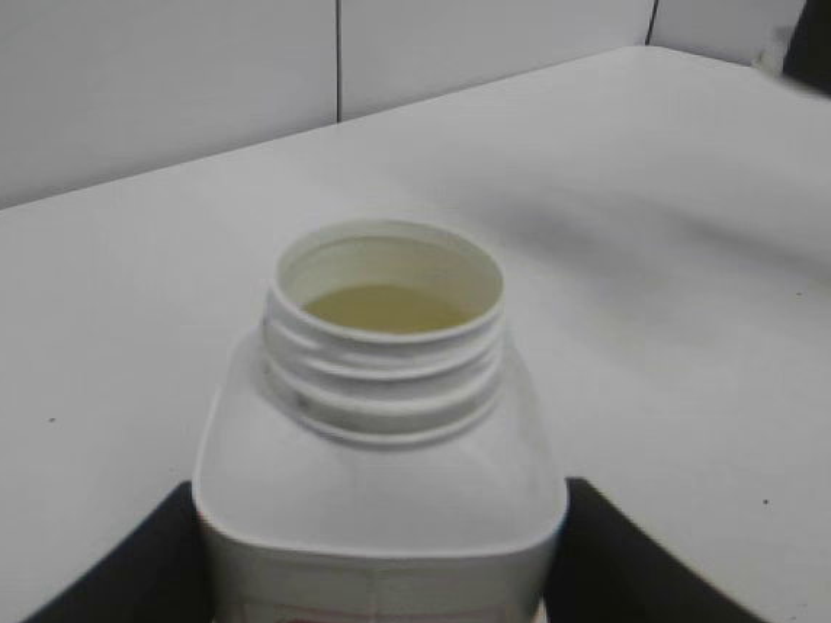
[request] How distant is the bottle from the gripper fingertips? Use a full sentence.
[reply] From the fingertips, the distance to the bottle comes to 2.5cm.
